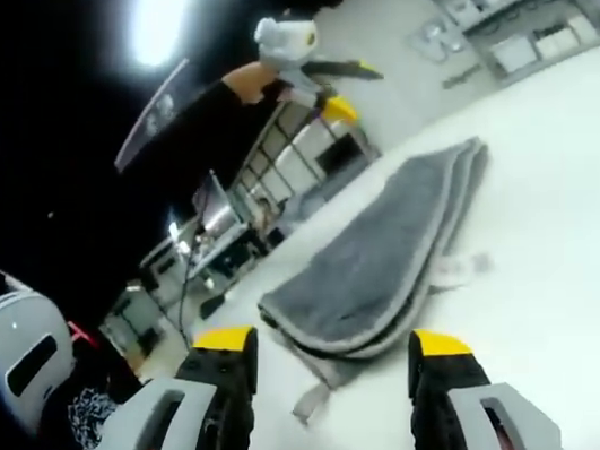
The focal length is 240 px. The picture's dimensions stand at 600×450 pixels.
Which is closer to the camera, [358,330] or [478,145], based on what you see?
[358,330]

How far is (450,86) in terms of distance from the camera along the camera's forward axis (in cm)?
185.7

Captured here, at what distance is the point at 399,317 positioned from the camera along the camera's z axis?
0.119 m

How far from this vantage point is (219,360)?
0.257ft

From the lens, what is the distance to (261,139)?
5.215 metres

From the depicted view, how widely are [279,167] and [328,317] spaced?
5408 millimetres

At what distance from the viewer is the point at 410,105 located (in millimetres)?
2304

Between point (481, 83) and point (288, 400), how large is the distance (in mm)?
2791

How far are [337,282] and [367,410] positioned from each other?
10.8 cm

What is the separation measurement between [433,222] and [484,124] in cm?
43.2

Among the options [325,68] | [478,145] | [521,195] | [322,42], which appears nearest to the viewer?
[521,195]

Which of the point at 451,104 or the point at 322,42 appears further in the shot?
the point at 322,42

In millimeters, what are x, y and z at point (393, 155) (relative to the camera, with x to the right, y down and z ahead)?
(402, -304, 953)

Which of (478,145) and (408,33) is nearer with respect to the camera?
(478,145)

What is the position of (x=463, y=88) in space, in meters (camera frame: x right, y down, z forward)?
(1.659, -1.441, 1.761)

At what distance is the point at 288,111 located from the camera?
14.071 feet

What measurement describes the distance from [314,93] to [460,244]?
0.768 feet

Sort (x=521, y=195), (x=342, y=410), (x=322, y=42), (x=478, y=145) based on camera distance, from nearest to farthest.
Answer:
1. (x=342, y=410)
2. (x=521, y=195)
3. (x=478, y=145)
4. (x=322, y=42)

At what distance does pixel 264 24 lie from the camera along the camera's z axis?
0.224 m

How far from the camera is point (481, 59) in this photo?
1.418 m

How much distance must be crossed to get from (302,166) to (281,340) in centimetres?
487.4

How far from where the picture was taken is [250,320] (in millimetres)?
345

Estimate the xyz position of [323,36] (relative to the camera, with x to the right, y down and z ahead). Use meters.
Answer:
(0.224, -2.424, 2.379)
